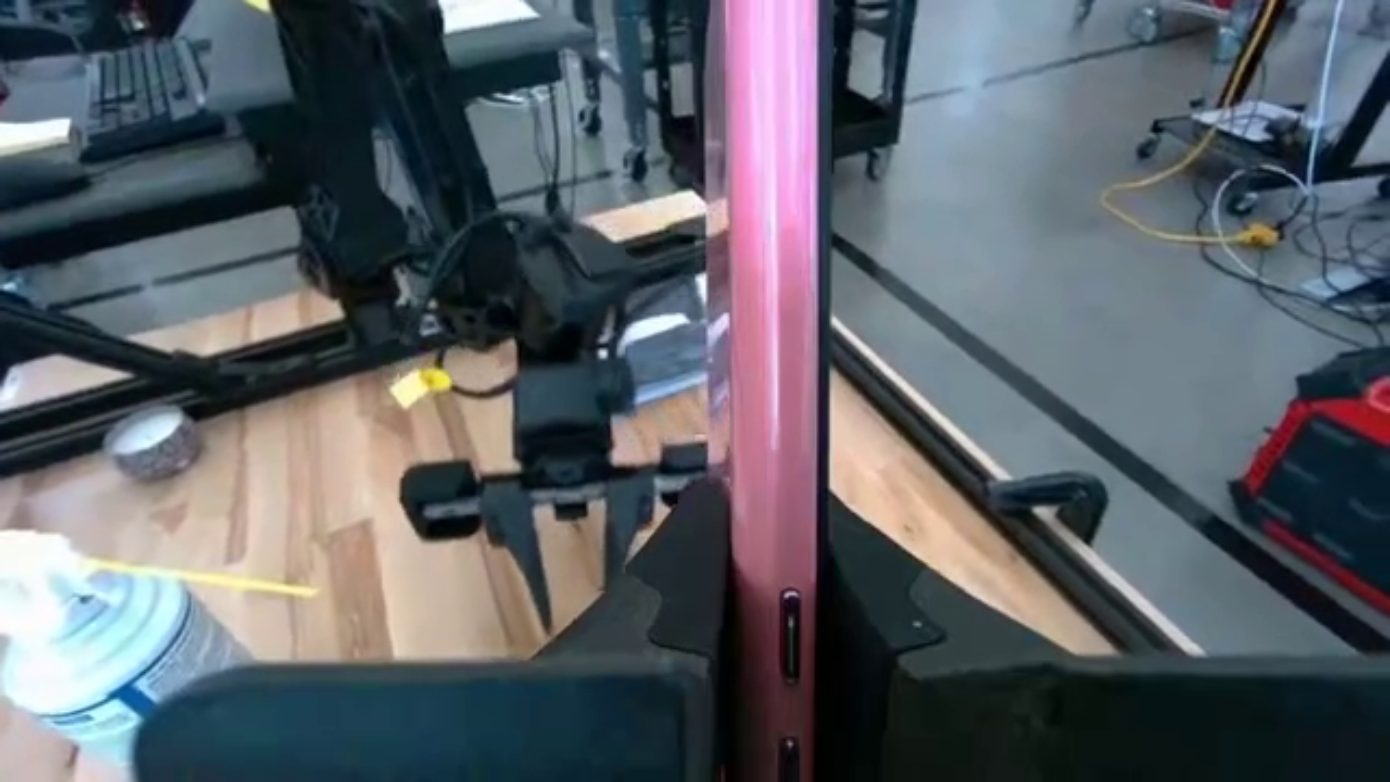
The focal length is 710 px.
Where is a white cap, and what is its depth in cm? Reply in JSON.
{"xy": [46, 572], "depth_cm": 26.2}
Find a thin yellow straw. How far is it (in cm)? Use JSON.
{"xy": [213, 578], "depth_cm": 47.6}
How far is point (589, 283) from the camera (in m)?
0.409
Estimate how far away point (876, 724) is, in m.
0.062
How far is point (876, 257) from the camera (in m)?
2.519
